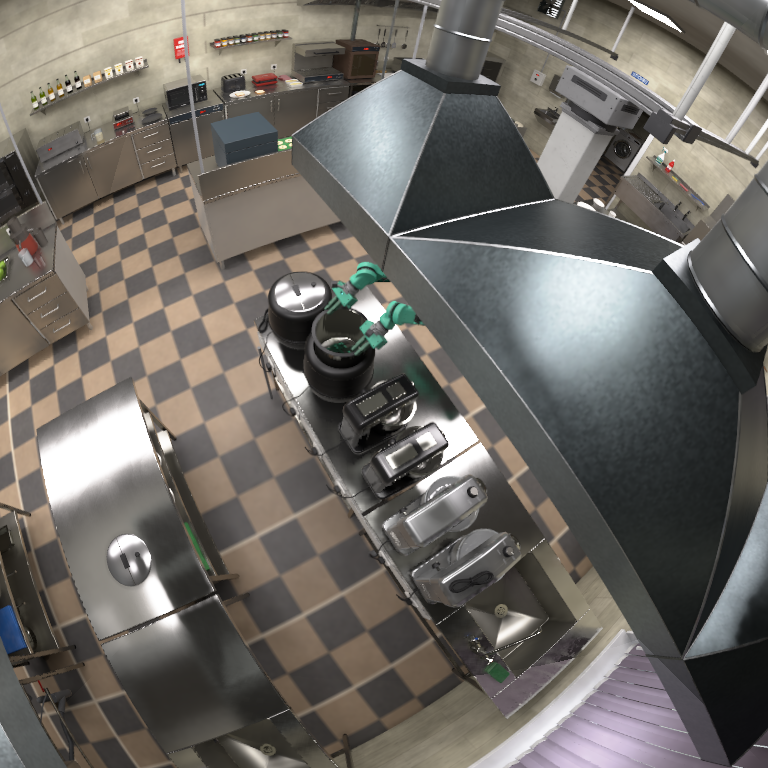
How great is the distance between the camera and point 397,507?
5.442 feet

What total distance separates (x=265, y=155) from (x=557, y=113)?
204.53 inches

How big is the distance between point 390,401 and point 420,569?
2.457 ft

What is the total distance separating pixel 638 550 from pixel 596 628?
1598 mm

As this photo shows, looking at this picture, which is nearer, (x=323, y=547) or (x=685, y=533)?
(x=685, y=533)

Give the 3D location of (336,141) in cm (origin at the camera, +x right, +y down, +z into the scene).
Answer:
(-11.4, -58.4, 77.6)

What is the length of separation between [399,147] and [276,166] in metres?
2.360

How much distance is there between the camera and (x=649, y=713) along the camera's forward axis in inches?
31.61

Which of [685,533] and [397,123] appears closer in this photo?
[685,533]

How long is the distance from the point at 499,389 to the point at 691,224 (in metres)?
5.700

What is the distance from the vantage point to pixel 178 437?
2.441 metres

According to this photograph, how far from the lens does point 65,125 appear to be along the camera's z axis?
2622 millimetres

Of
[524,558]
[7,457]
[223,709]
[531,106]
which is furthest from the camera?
[531,106]

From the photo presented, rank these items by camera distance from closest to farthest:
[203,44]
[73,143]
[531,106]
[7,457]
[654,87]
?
[7,457]
[73,143]
[203,44]
[654,87]
[531,106]

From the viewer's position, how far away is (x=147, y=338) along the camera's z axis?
274.7cm

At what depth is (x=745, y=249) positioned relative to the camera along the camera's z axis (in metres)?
0.309

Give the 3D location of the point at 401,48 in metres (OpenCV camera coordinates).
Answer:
(0.274, -5.260, 4.273)

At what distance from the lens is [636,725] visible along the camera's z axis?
2.601ft

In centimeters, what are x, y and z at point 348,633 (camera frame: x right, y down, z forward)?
(-22.7, 159.5, 204.5)

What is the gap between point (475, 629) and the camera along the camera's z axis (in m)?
1.436

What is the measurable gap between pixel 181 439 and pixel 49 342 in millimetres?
1669

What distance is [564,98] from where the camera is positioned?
173.31 inches

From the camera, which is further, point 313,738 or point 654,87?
point 654,87
